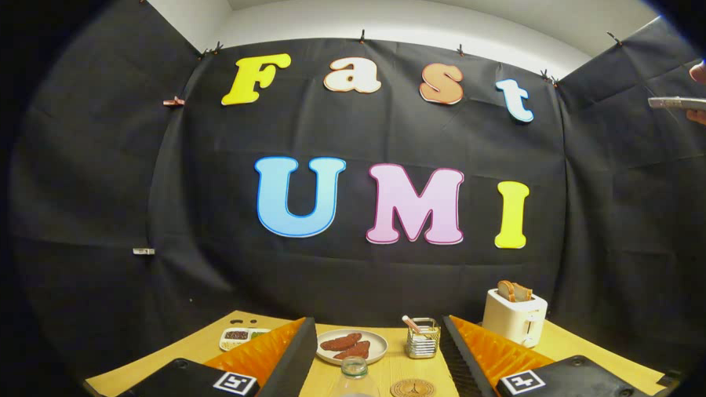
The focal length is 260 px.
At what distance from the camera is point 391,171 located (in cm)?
87.9

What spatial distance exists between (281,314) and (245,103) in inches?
36.75

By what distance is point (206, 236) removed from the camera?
847mm

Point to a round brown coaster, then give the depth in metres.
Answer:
[413,391], 0.366 metres

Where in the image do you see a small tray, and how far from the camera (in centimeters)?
(242, 336), 57.3 centimeters

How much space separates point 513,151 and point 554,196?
0.989 feet

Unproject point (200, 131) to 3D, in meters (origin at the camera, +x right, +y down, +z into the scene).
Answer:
(-0.647, -0.329, 0.910)

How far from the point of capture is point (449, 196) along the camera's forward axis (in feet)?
2.84

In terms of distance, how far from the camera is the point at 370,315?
803 mm

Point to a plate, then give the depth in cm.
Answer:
(379, 349), 57.4 cm

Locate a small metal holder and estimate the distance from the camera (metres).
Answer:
[422,339], 0.530 metres

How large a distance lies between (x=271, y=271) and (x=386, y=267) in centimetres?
39.6

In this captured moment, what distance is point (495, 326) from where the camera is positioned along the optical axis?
557 millimetres

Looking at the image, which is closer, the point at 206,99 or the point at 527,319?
the point at 527,319

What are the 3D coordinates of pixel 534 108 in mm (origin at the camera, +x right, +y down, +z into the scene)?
(840, -519, 933)

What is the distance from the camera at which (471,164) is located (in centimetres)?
88.6

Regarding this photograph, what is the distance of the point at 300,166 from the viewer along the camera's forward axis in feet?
2.89

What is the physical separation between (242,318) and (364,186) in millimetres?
691

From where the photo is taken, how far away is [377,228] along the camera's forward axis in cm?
84.8

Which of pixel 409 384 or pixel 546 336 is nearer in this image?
pixel 409 384

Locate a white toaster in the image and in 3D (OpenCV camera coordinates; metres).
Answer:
(514, 315), at (0.393, 0.328, 0.479)

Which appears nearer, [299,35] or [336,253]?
[336,253]
